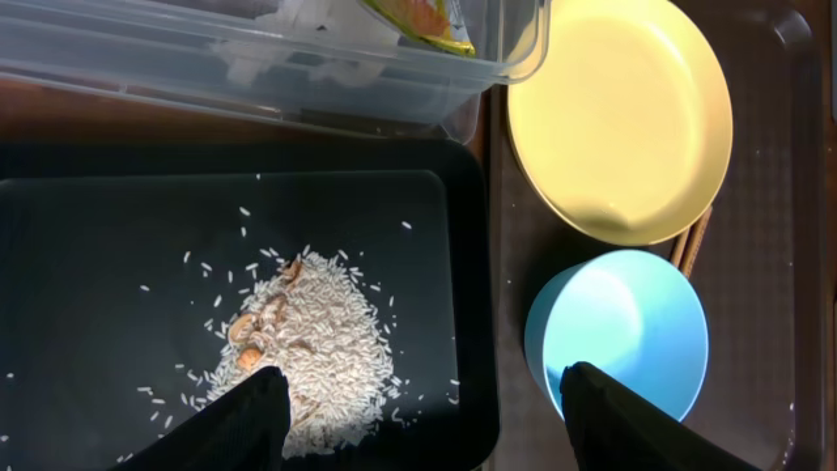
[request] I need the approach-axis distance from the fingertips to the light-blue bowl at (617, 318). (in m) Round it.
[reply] 0.17
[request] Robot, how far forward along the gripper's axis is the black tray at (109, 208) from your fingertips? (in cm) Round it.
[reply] 14
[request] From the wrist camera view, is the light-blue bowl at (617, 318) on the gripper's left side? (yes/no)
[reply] no
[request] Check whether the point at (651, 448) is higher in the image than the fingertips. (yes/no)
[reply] no
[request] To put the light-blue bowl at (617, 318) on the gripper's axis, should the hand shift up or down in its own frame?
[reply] down
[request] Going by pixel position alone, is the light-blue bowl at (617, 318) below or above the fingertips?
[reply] above
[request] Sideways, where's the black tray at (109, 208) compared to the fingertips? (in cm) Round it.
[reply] 17 to the left
